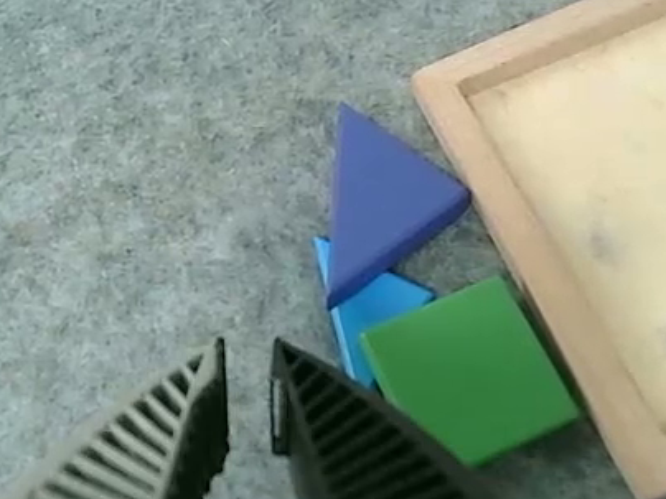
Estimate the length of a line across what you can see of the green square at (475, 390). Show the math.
True size ≈ 3.6 cm
Opposite edges: (431, 302), (506, 452)
Size in pixels = sqrt((506 - 431)^2 + (452 - 302)^2) = 168 px
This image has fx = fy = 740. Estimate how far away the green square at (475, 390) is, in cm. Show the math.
Distance = focal length * true size / size in pixels = 740 * 3.6 / 168 = 15.9 cm
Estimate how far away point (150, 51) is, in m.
0.251
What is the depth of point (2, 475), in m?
0.188
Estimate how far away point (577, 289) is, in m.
0.174
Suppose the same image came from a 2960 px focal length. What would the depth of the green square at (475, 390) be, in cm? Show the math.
Distance = focal length * true size / size in pixels = 2960 * 3.6 / 168 = 63.4 cm
